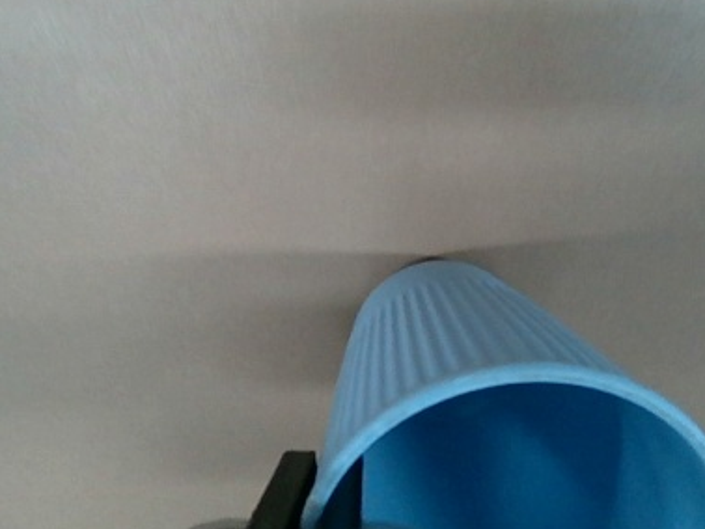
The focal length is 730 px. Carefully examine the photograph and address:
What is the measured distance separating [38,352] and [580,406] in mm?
176

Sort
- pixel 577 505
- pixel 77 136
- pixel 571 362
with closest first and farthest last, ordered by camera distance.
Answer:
pixel 571 362 → pixel 577 505 → pixel 77 136

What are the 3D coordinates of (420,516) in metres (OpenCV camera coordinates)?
(0.019, 0.071, 0.205)

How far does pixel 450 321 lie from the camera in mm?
163

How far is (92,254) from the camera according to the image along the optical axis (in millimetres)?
235

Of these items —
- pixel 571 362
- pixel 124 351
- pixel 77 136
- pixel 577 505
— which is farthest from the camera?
pixel 124 351

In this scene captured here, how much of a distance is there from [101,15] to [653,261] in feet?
0.62

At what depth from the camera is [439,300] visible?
18.4 centimetres

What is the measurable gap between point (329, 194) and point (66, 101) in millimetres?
86

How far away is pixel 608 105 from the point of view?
0.726 ft

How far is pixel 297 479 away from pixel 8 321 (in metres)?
0.14

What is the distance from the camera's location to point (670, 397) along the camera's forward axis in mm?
250

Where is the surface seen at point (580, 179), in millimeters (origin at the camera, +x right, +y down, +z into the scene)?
(72, -27, 228)

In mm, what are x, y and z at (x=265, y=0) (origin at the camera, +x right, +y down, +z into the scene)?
(-26, -78, 213)

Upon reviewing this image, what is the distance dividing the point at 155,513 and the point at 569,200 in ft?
0.59

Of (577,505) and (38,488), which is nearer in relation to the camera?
(577,505)

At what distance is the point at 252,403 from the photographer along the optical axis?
0.25 m

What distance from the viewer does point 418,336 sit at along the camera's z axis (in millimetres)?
157

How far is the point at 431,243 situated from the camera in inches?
9.20

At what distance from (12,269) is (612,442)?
19.2 centimetres

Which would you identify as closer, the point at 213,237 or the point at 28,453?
the point at 213,237

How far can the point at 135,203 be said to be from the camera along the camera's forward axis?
0.755 ft

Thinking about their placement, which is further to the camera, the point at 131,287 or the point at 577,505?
the point at 131,287
